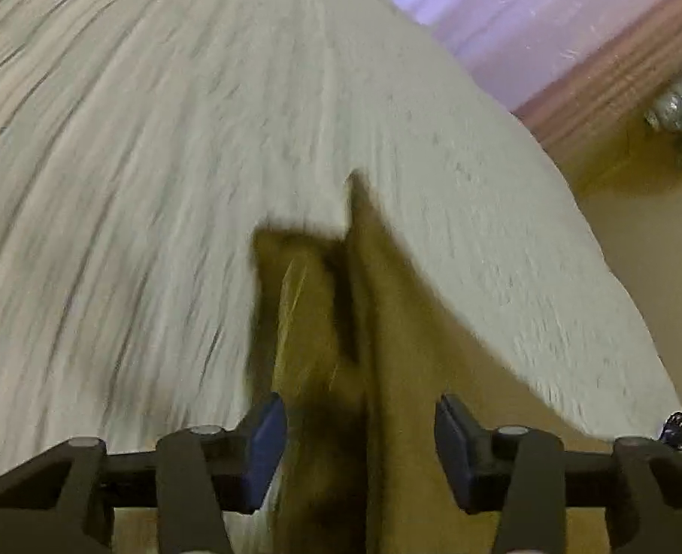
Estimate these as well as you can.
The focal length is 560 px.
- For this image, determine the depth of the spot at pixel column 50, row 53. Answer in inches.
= 7
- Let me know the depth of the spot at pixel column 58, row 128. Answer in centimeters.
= 16
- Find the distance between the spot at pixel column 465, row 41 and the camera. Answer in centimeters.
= 182
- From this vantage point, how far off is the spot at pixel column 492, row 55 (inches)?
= 73
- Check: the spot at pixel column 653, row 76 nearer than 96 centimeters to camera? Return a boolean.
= false
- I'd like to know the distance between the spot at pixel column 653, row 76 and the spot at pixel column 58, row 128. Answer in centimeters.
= 232
